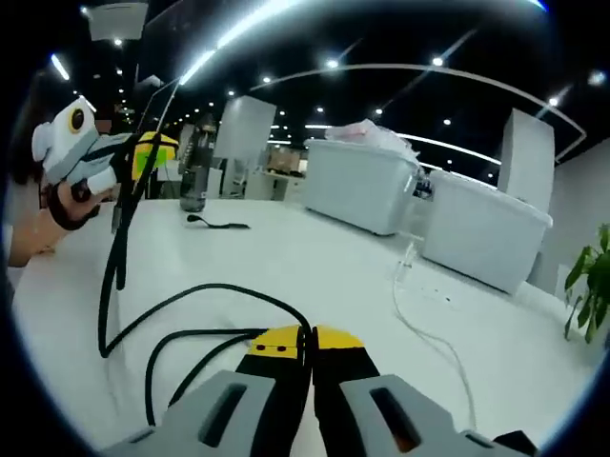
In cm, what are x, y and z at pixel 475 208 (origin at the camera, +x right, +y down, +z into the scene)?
(40.5, -5.0, 38.7)

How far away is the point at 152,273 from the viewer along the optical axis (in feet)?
0.603

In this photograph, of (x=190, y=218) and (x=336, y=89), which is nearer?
(x=190, y=218)

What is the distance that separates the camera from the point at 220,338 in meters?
0.141

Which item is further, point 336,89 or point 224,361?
point 336,89

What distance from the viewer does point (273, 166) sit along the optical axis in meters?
4.018

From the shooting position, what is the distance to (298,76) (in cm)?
311.7

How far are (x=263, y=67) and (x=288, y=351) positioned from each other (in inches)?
173.47

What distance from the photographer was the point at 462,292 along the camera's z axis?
0.330m

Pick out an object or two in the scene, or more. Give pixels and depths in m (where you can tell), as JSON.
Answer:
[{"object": "worktop", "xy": [334, 276], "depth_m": 0.307}, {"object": "black cable", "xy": [185, 332]}]

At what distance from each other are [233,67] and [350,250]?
14.786 ft

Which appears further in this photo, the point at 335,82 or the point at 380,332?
the point at 335,82

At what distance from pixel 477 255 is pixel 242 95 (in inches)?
208.80

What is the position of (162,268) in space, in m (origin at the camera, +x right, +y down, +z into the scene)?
(-0.196, 0.051, 0.203)

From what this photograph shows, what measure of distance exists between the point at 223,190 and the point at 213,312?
4.618 metres

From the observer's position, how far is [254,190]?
375.2 cm

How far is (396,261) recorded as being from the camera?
0.446 m

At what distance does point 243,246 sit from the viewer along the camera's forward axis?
0.338 meters
